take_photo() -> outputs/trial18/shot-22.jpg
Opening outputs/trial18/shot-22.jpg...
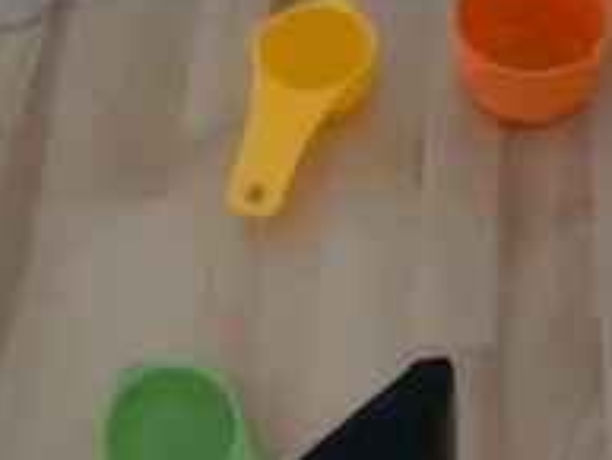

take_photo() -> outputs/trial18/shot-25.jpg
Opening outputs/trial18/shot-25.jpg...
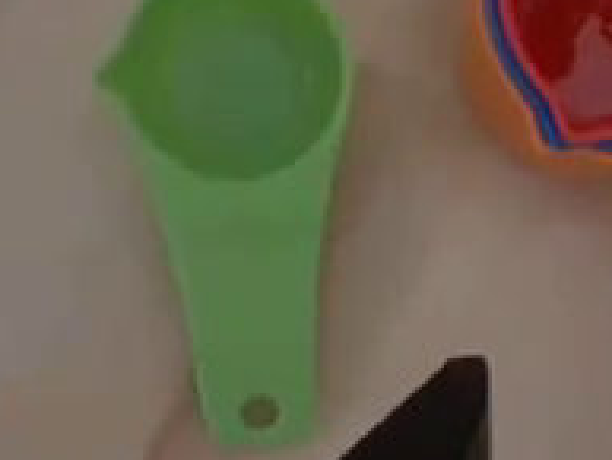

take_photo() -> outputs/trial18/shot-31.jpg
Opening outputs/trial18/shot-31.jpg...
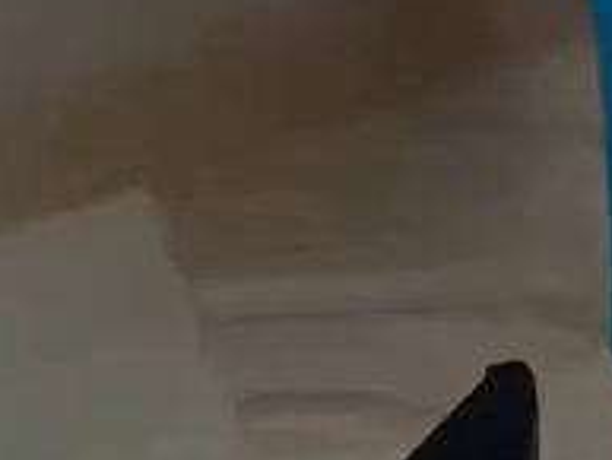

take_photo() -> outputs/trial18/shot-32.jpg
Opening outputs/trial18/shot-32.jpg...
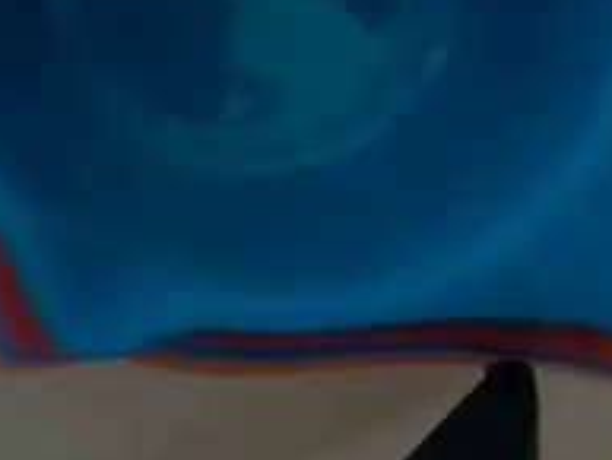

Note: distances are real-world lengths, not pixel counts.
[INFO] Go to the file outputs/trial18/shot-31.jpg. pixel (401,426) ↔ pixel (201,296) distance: 3.5 cm
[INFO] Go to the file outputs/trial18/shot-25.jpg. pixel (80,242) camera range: 30.0 cm
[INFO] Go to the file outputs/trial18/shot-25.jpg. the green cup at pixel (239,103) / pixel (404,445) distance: 21.3 cm
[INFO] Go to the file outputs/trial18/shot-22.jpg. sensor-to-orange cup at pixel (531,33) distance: 59.3 cm
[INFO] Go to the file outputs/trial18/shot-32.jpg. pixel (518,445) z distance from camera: 8.2 cm
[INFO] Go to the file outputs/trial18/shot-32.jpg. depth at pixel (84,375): 15.5 cm
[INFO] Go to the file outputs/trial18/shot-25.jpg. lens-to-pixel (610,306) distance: 30.3 cm
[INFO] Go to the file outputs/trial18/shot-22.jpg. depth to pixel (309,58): 59.3 cm
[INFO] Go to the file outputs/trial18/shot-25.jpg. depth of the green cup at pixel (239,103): 28.7 cm
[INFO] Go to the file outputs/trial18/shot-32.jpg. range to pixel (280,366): 16.1 cm
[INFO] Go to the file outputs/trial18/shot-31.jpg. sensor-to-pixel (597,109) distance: 14.1 cm
